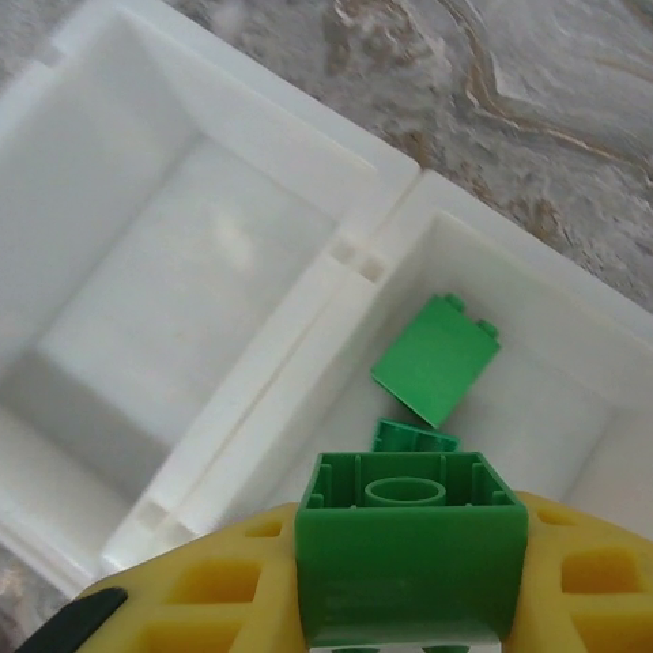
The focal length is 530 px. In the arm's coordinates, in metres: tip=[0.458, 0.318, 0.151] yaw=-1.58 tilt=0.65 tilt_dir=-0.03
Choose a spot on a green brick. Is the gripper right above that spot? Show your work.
Green brick: at (411, 546)
Spot straight below the gripper: (403, 528)
Gap right in the picture ≈ 0.000 m
Gap up in the picture ≈ 0.001 m
Picture right, in the arm's axes = (cos(yaw), sin(yaw)) = (cos(-1.58), sin(-1.58)) = (-0.009, -1.000)
Picture up, in the arm's axes = (-sin(yaw), cos(yaw)) = (1.000, -0.009)
Move = gap right × picture right + gap up × picture up = 0.000 × (-0.009, -1.000) + 0.001 × (1.000, -0.009) = (0.001, 0.000) m
Target = tip + move = (0.458, 0.318) + (0.001, 0.000) = (0.459, 0.318) m
Length of the move = √(0.001² + 0.000²) = 0.001 m
Lined up (within 0.02 m)? 0.001 < 0.02, so yes
